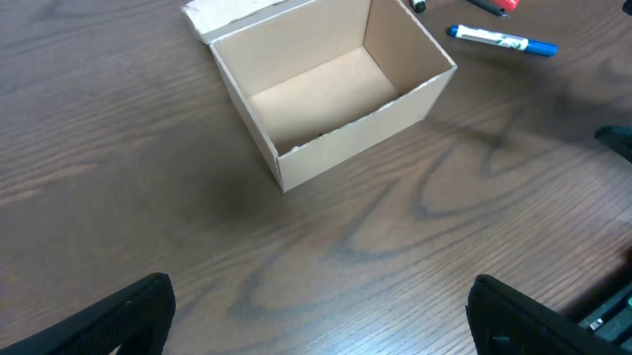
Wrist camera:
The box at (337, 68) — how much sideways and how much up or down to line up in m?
right: 0.023 meters; up: 0.018 meters
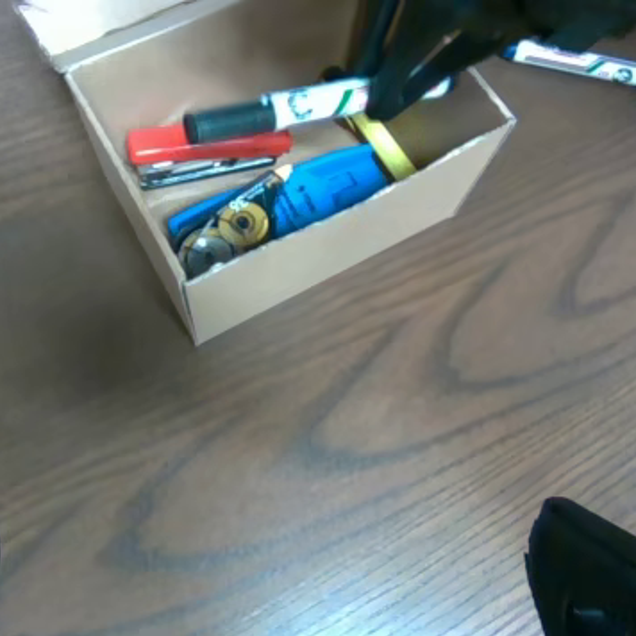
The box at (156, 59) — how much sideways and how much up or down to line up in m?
left: 0.056 meters; up: 0.062 meters
